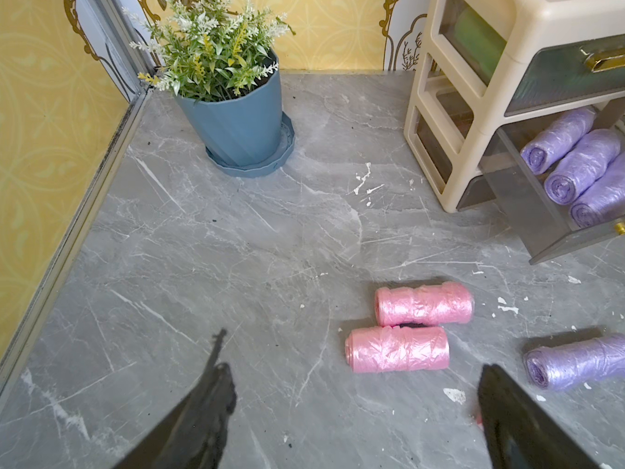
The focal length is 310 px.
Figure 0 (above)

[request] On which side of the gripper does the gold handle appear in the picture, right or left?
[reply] right
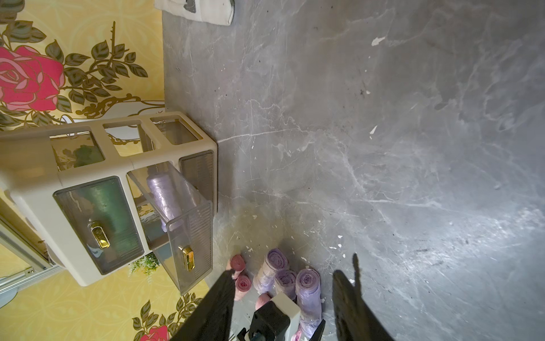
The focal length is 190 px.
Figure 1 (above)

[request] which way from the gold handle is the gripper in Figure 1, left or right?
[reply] right
